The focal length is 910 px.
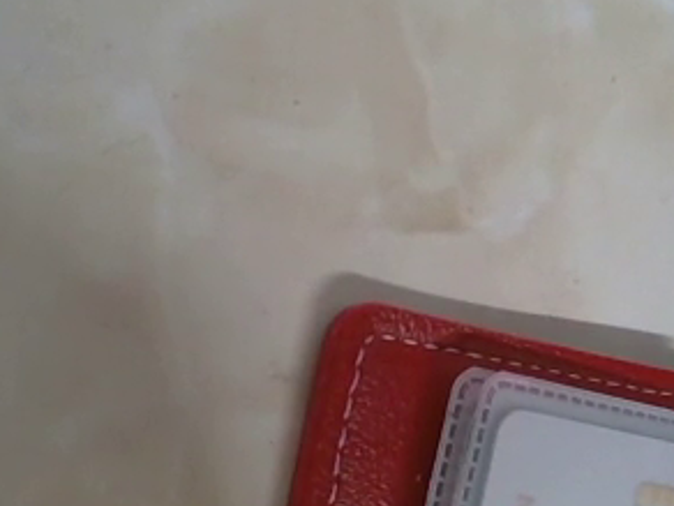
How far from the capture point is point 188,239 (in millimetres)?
87

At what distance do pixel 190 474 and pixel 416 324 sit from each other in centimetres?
2.9

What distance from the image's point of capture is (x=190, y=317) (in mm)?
87

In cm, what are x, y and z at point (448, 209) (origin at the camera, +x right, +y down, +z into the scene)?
(1.2, -0.5, 10.4)

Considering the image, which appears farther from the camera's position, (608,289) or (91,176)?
(608,289)

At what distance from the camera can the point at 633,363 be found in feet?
0.39

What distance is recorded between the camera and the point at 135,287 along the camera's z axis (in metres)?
0.08

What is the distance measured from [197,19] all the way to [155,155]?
0.045 feet

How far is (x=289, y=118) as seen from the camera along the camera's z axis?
3.66 inches

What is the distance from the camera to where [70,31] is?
3.17 inches

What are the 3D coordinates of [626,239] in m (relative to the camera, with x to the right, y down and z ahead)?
(0.037, -0.002, 0.120)

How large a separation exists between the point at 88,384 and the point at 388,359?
0.105ft

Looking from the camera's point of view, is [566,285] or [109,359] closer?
[109,359]

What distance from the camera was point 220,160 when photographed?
8.9cm

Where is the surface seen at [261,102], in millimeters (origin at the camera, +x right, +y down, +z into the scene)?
(-8, -15, 91)

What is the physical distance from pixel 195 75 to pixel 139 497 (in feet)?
0.13

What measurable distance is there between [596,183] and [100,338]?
0.217ft

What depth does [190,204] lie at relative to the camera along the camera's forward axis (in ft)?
0.28

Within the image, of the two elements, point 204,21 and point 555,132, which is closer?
point 204,21

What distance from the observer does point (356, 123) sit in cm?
9.7
